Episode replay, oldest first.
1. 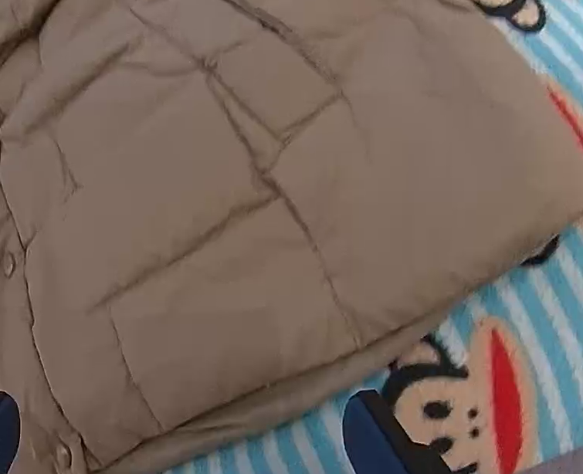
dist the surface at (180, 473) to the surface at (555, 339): 7 inches
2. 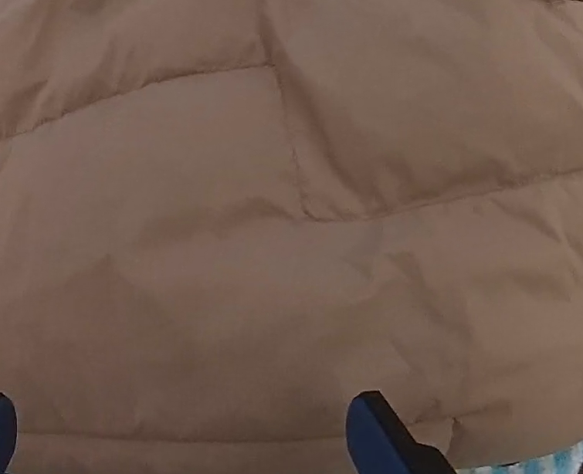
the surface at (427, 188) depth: 6 inches
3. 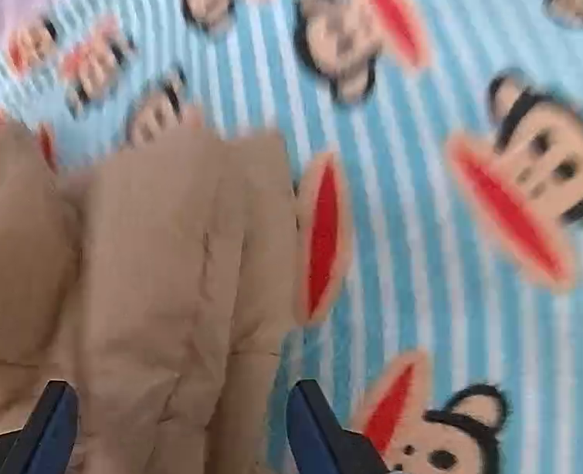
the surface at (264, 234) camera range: 8 inches
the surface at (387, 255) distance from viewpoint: 7 inches
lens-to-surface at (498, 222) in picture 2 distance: 5 inches
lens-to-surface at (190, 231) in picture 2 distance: 6 inches
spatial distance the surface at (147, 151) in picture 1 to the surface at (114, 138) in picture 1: 1 inch
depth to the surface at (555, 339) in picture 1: 7 inches
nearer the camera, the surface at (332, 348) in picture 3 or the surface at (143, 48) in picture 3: The surface at (332, 348) in picture 3
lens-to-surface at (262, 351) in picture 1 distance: 7 inches
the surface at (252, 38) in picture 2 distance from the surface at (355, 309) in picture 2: 4 inches
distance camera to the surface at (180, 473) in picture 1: 8 inches
